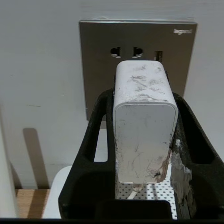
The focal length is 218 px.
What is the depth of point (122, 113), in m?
0.095
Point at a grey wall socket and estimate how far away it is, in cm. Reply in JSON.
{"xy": [138, 40], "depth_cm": 16.7}
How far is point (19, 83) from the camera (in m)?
0.192
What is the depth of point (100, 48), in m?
0.170
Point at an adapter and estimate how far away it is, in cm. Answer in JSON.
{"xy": [143, 124], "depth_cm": 9.9}
